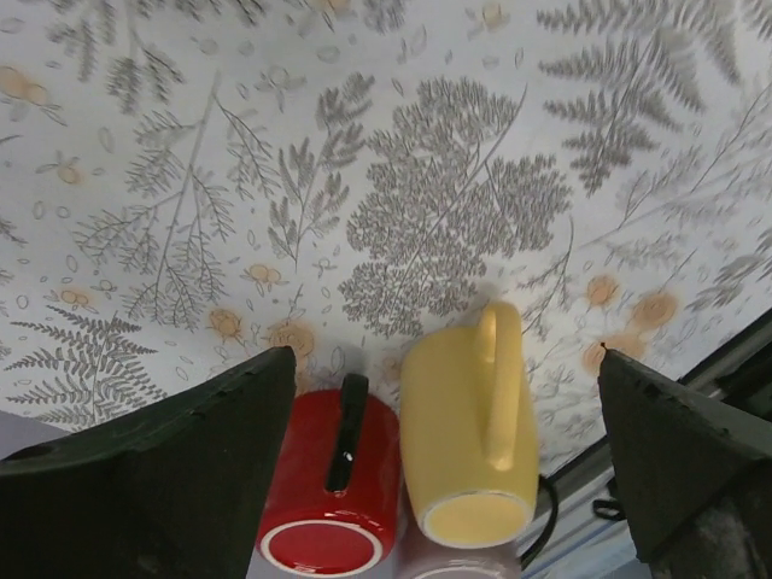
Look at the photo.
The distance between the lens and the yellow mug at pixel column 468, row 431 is 257 millimeters.
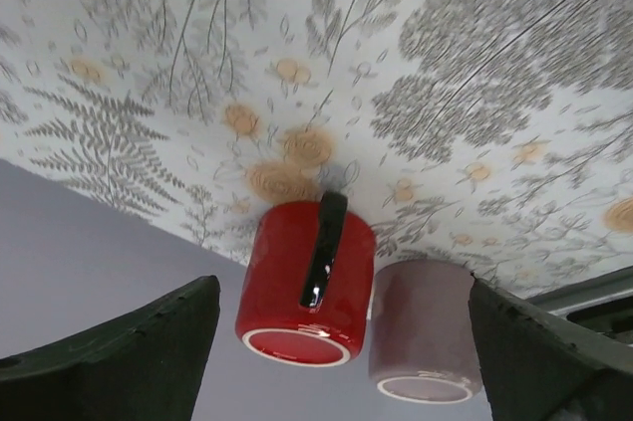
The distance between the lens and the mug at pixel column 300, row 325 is 244 millimeters.
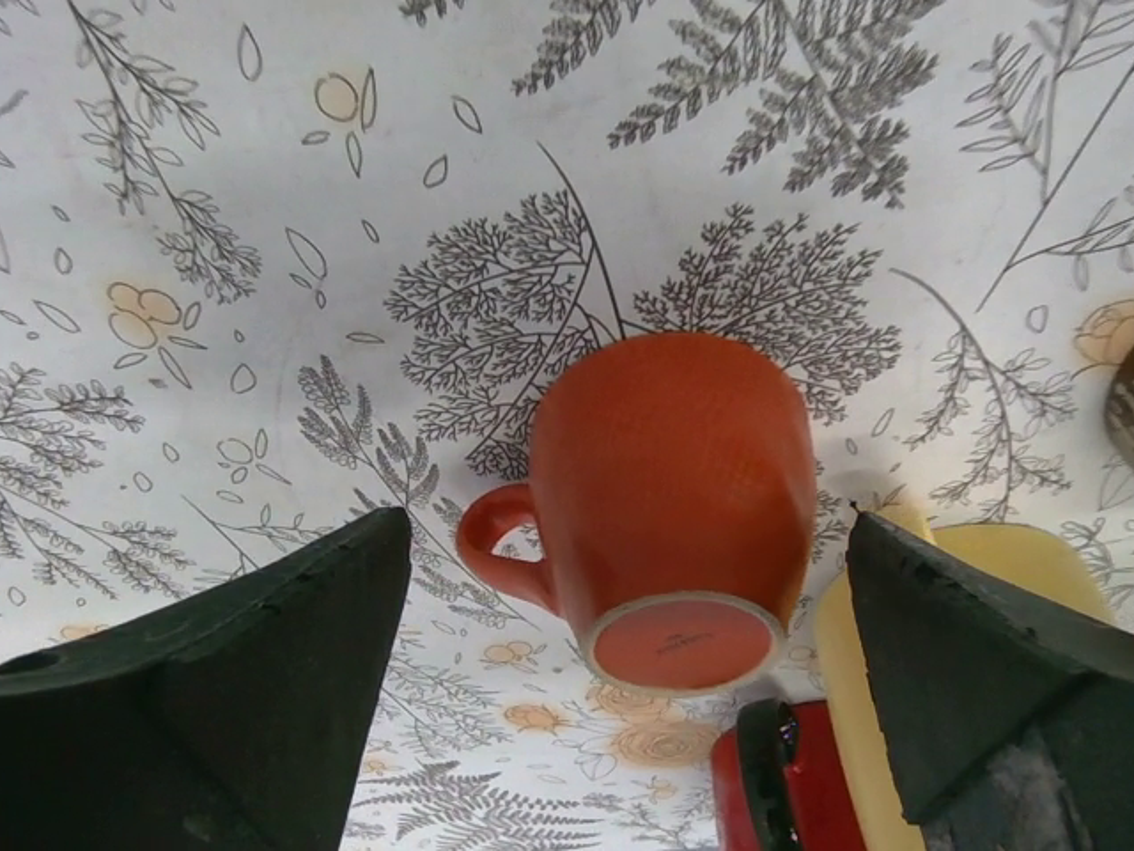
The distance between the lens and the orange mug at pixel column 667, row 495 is 137 millimeters.
